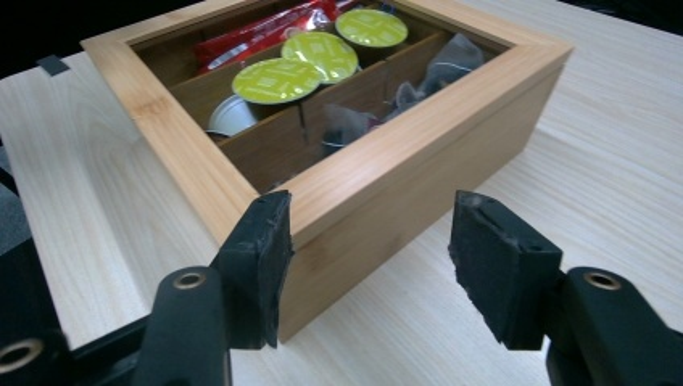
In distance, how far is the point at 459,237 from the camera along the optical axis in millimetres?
94

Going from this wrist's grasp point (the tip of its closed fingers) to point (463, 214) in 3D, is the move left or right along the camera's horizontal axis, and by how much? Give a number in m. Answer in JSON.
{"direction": "right", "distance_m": 0.023}

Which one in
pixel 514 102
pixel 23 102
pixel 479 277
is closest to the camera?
pixel 479 277

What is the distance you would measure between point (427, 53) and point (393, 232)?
0.13m

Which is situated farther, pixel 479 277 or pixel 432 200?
pixel 432 200

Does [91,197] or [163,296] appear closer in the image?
[163,296]

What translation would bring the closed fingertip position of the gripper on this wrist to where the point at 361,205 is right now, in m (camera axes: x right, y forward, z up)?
(0.000, 0.042, 0.001)

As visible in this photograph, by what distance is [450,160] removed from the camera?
0.19 metres

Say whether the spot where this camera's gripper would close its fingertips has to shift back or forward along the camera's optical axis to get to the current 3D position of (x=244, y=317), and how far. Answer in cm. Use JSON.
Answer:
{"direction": "back", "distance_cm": 3.9}

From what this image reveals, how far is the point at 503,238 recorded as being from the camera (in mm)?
74

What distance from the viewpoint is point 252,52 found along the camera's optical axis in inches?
9.96

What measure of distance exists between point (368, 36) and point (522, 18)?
0.917ft

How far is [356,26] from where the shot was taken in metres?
0.26

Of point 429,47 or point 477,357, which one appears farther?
point 429,47

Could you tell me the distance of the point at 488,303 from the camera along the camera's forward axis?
0.08 m

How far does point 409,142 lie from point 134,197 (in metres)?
0.21

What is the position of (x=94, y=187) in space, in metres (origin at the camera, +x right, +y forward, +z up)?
(-0.192, 0.271, 0.004)

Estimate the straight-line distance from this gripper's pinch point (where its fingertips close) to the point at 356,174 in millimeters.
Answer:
40

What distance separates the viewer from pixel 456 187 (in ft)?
0.73

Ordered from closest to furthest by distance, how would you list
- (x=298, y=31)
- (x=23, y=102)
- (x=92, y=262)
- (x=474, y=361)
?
(x=474, y=361)
(x=92, y=262)
(x=298, y=31)
(x=23, y=102)

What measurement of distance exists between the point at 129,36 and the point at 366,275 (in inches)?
9.18

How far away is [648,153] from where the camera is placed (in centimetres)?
27.0

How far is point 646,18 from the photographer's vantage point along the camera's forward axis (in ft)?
5.19

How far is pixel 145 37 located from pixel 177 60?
0.03 metres

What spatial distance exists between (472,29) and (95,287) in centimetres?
29.4

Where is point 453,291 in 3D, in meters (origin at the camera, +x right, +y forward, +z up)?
(0.066, 0.205, -0.058)

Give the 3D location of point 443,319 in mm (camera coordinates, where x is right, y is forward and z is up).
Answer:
(58, 195, -71)
